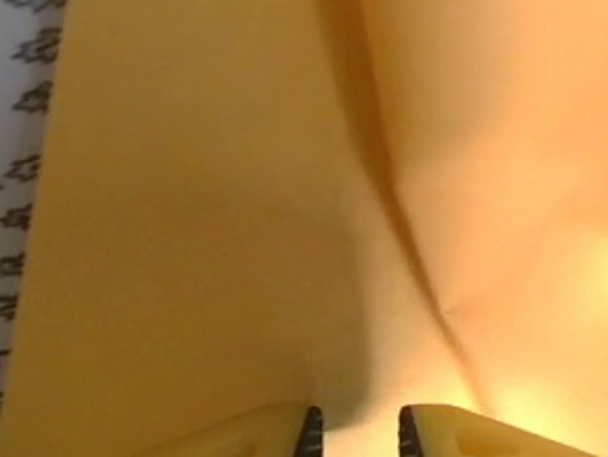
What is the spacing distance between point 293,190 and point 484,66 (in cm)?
2.2

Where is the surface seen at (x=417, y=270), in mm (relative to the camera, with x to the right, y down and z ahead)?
(13, 5, 93)

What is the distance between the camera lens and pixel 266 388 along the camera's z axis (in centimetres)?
8.9

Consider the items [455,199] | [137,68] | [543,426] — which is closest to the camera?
[137,68]

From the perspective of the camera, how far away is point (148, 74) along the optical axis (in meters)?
0.065

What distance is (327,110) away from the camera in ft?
0.248

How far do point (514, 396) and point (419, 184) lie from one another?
0.143 ft

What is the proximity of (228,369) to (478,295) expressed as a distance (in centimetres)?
3.1

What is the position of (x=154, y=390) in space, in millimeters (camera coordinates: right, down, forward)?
(-14, 15, 81)

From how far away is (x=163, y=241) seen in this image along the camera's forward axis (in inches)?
2.88

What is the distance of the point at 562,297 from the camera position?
10.8 cm

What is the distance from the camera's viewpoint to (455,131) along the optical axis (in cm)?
8.1

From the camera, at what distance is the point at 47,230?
6.7 centimetres

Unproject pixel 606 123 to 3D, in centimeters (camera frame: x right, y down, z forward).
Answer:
(3.5, -1.2, 9.3)

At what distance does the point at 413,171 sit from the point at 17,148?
38 millimetres

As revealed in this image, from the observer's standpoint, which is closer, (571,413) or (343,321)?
(343,321)

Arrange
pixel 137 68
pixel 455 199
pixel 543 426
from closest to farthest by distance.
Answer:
pixel 137 68, pixel 455 199, pixel 543 426

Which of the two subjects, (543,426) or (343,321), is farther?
(543,426)

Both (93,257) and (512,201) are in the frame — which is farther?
(512,201)

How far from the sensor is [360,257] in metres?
0.087

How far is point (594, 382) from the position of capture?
0.123 m

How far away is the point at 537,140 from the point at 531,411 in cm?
4.6
